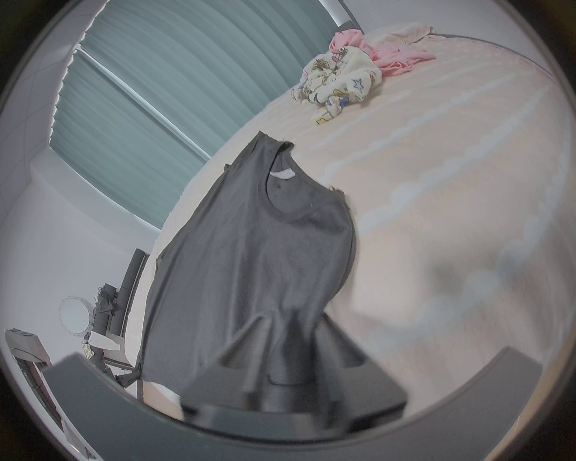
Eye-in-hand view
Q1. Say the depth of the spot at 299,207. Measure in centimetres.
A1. ~15.6 cm

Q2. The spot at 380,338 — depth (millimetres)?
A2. ~69 mm

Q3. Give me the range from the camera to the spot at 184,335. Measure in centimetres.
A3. ~18.8 cm

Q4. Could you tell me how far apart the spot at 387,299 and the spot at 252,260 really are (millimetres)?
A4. ~123 mm

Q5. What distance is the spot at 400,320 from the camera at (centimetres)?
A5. ~6.8 cm

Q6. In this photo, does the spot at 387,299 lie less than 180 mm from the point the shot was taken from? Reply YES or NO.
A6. YES

